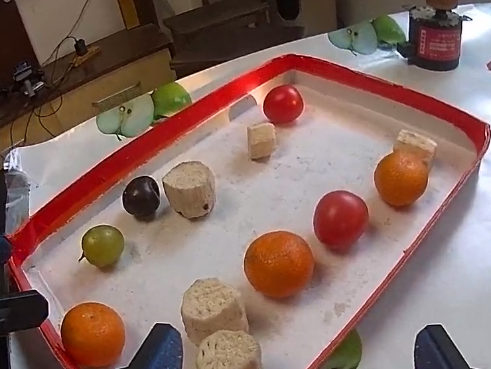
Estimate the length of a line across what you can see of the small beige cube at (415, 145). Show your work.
Physical size ≈ 2.8 cm
Edges: (397, 137), (434, 153)
Size in pixels = √((434 − 397)² + (153 − 137)²) = 40 px
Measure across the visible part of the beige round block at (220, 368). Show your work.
Physical size ≈ 2.8 cm
Edges: (196, 368), (262, 368)
Size in pixels = 262 − 196 = 66 px
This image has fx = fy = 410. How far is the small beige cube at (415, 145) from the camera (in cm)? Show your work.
Depth = focal length × physical size ÷ size in pixels = 410 × 2.8 ÷ 40 = 28.7 cm
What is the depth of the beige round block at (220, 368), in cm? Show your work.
Depth = focal length × physical size ÷ size in pixels = 410 × 2.8 ÷ 66 = 17.4 cm
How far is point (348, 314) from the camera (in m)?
0.212
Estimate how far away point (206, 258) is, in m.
0.243
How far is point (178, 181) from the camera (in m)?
0.249
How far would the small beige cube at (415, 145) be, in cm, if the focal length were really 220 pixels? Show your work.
Depth = focal length × physical size ÷ size in pixels = 220 × 2.8 ÷ 40 = 15.4 cm
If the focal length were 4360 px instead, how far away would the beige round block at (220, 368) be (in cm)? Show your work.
Depth = focal length × physical size ÷ size in pixels = 4360 × 2.8 ÷ 66 = 185.0 cm
